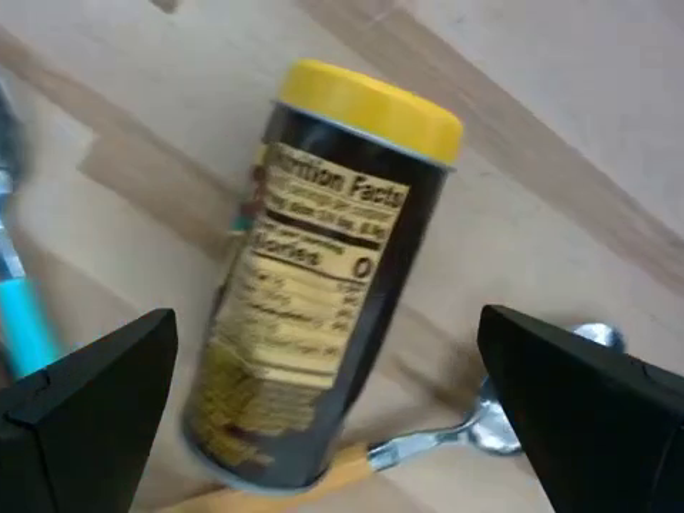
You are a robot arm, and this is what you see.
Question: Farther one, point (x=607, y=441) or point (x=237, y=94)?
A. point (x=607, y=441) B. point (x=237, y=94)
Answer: B

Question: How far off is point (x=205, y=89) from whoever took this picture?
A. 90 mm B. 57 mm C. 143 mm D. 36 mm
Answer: C

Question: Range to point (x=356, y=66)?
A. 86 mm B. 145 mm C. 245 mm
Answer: B

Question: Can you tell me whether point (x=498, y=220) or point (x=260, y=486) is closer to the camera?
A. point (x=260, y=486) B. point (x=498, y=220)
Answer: A

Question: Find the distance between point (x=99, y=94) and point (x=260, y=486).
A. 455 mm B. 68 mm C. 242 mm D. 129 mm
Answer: D

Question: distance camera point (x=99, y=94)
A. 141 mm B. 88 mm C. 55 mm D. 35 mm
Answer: A

